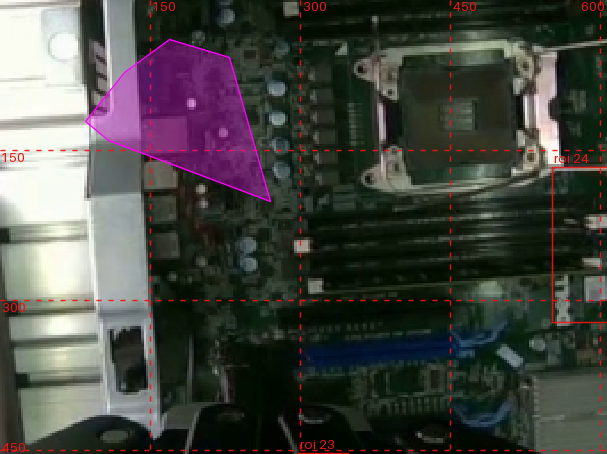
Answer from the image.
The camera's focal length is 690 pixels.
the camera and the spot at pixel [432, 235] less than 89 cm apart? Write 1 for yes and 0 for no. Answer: 1
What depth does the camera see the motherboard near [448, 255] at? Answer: approximately 36.6 cm
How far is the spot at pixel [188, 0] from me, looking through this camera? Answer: approximately 33.4 cm
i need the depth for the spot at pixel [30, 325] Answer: approximately 36.3 cm
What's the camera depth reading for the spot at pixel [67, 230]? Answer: approximately 35.9 cm
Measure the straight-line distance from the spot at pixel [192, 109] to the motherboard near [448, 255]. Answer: approximately 15.0 cm
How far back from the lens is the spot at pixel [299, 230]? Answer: approximately 33.6 cm
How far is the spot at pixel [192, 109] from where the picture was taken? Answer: approximately 34.1 cm
